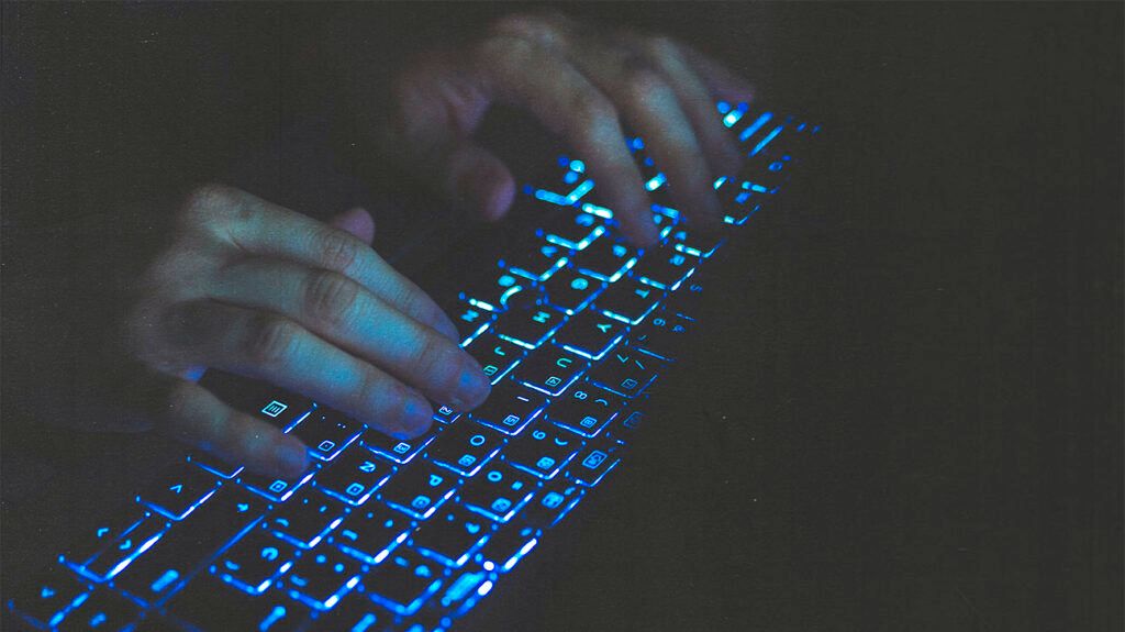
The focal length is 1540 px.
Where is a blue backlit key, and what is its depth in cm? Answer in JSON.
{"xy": [255, 562], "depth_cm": 37.1}
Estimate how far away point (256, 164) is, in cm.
50.9
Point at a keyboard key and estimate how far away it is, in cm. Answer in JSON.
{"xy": [189, 544], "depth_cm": 37.5}
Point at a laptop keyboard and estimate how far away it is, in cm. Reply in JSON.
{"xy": [452, 474], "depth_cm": 38.9}
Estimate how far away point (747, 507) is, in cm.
38.3
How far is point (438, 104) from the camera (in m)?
0.549
